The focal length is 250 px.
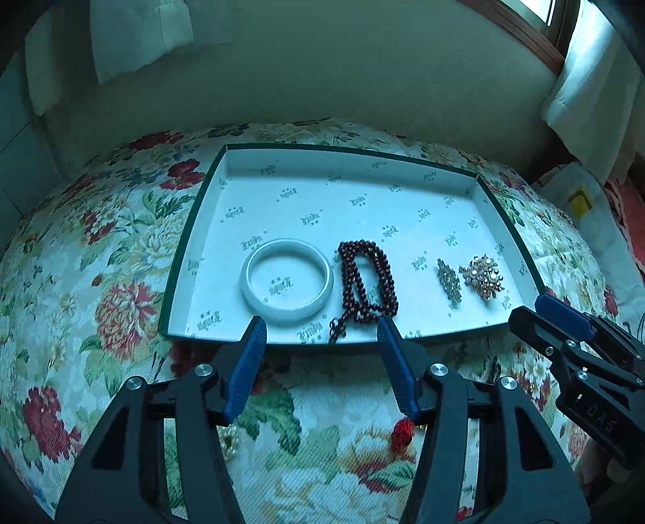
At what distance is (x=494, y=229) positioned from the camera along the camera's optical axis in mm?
254

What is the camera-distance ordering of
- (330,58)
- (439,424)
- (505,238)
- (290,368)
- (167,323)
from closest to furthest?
(439,424) < (167,323) < (290,368) < (505,238) < (330,58)

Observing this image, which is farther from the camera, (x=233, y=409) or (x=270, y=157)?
(x=270, y=157)

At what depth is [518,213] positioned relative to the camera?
31.2cm

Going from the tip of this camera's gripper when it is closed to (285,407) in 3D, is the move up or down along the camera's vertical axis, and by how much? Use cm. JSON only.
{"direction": "down", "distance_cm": 5.7}

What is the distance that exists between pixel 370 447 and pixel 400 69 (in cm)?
56.0

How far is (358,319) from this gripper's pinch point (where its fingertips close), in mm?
48

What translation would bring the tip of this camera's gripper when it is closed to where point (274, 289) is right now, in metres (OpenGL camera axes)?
(-0.035, 0.013, -0.051)

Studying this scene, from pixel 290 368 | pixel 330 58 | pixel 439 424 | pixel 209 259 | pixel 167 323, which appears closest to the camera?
pixel 439 424

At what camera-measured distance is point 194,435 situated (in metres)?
0.046

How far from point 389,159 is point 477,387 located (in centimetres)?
25.8

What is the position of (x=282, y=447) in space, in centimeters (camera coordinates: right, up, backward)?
(-2.4, -11.4, -11.9)

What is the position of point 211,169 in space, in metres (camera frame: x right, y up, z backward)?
(-0.105, 0.086, -0.210)

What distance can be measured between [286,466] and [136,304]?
0.162 m

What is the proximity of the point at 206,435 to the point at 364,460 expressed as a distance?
122 millimetres

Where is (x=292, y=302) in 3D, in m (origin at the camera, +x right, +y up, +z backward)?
(-0.021, -0.030, -0.177)

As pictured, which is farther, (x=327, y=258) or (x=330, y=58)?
(x=330, y=58)

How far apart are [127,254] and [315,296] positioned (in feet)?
0.591

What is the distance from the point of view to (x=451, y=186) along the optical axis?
0.958 ft

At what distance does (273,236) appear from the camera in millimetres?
211

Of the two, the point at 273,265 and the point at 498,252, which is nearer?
the point at 273,265

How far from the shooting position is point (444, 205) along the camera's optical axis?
27.4 cm

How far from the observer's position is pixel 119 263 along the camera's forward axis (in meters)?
0.174

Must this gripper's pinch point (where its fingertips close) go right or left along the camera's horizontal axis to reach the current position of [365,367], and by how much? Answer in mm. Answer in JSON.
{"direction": "right", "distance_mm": 30}

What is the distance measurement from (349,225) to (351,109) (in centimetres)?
33.2

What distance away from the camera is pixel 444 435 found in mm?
46

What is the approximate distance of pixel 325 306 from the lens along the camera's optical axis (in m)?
0.177
